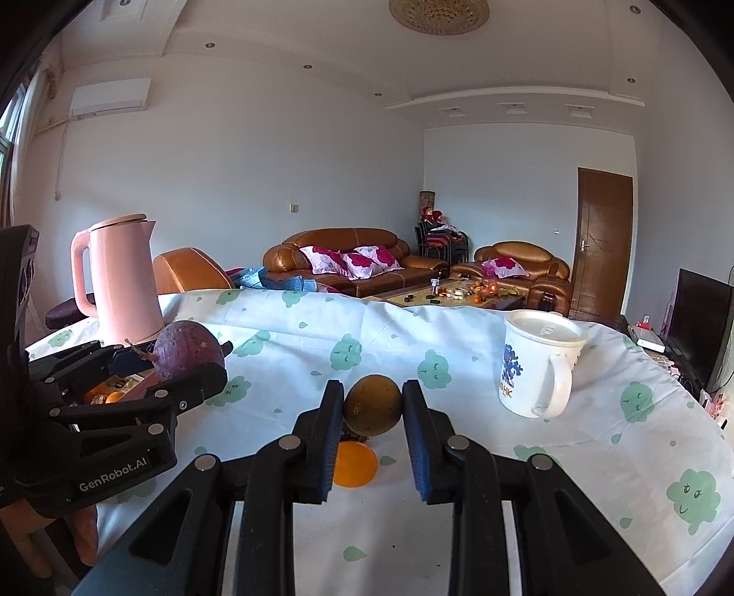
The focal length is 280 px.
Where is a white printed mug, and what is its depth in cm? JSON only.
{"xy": [544, 344], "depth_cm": 22.3}
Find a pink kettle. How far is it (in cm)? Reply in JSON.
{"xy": [136, 300], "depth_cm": 35.6}
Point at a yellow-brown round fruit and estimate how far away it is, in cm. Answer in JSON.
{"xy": [373, 404], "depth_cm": 11.0}
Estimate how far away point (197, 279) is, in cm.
121.1
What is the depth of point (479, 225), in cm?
395.4
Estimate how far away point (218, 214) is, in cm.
225.0
